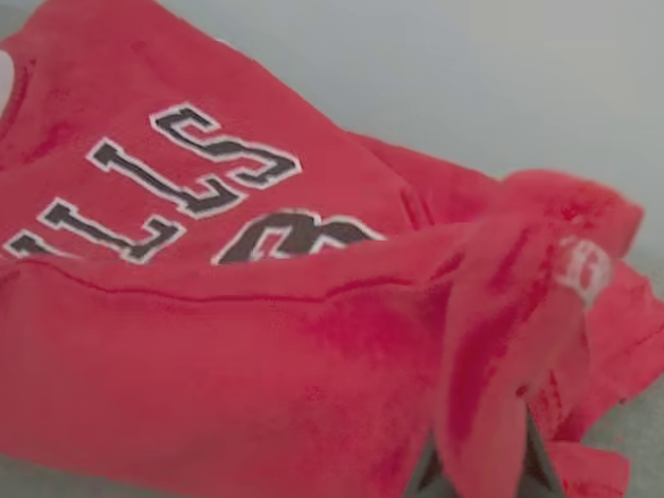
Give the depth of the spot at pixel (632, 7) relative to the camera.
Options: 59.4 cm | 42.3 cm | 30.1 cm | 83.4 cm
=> 30.1 cm
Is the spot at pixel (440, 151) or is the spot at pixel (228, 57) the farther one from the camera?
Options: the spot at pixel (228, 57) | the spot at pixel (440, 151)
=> the spot at pixel (440, 151)
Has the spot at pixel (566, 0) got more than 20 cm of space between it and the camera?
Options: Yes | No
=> Yes
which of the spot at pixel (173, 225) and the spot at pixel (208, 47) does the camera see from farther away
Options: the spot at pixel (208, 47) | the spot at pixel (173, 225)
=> the spot at pixel (208, 47)
